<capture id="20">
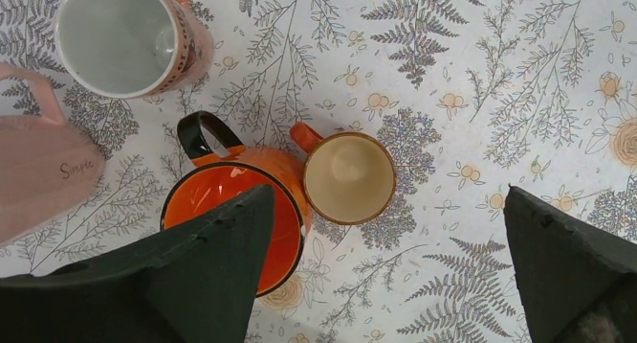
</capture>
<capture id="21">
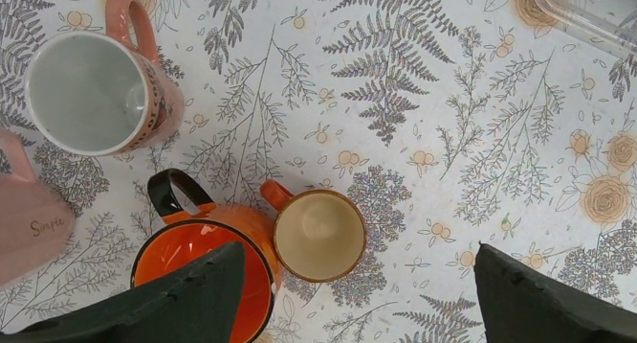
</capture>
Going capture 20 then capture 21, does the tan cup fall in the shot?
yes
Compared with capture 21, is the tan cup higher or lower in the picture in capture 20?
higher
